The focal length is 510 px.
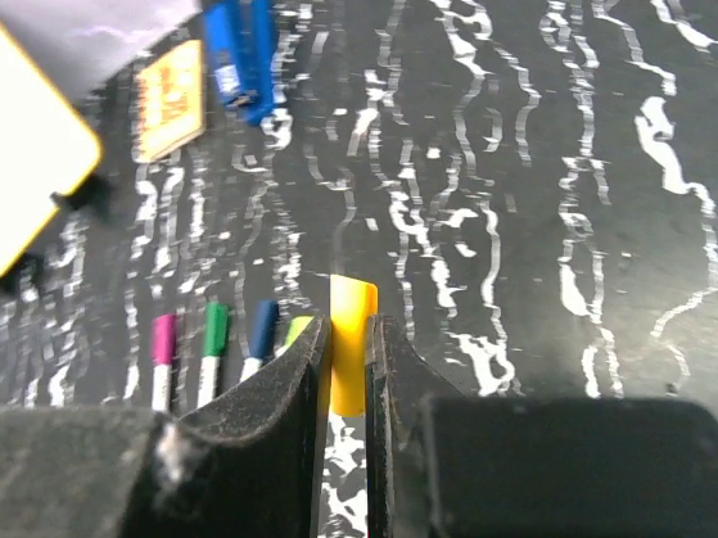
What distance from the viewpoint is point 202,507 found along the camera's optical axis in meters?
0.040

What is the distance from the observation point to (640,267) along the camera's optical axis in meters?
0.233

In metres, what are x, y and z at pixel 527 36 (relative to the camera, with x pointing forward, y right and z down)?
(0.292, 0.099, -0.137)

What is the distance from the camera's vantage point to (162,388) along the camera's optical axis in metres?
0.404

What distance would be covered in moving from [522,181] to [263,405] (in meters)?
0.233

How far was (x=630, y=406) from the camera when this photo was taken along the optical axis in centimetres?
3.4

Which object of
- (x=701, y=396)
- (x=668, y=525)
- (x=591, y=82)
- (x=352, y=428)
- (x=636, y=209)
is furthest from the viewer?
(x=352, y=428)

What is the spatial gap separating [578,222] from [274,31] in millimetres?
313

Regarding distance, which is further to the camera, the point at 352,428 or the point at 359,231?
the point at 359,231

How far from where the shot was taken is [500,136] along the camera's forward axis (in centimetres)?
28.9

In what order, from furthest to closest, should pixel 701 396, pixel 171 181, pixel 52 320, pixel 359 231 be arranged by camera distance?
1. pixel 52 320
2. pixel 171 181
3. pixel 359 231
4. pixel 701 396

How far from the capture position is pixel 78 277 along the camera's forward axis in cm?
53.2

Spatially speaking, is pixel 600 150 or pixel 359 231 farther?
pixel 359 231

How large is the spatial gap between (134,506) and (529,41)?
0.320 meters

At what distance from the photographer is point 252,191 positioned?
403 millimetres

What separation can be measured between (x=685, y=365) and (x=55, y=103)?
0.568 meters

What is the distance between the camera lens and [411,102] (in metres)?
0.331

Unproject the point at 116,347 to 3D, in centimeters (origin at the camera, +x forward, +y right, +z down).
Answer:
(46.6, -22.1, 7.1)

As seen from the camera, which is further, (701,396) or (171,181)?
(171,181)

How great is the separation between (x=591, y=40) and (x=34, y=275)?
2.007 feet

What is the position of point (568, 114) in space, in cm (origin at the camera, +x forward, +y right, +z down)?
(26.8, 11.4, -8.4)

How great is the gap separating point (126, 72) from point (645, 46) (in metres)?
0.527

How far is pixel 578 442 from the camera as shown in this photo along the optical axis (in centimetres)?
3.2
